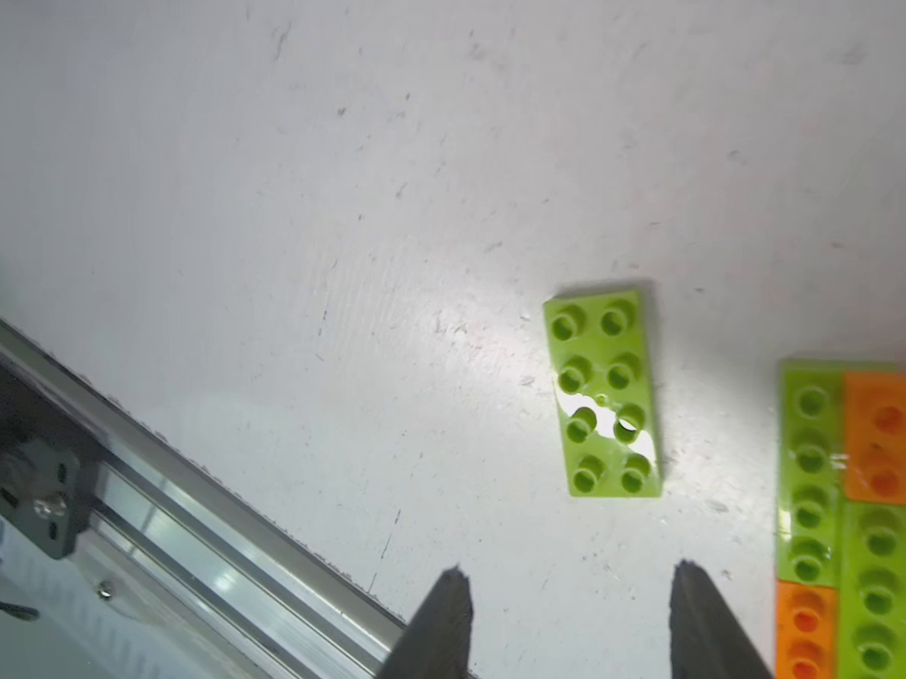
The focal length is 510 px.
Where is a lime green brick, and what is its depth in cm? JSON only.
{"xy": [593, 326], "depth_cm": 16.2}
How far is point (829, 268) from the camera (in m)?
0.145
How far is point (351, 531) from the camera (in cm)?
20.9
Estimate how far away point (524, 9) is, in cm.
15.9
